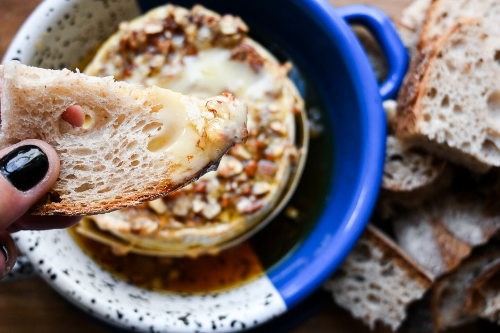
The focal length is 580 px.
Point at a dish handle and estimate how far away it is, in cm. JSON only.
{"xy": [385, 43], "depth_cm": 28.5}
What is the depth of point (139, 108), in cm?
20.0
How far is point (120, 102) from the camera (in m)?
0.197
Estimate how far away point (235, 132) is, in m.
0.202
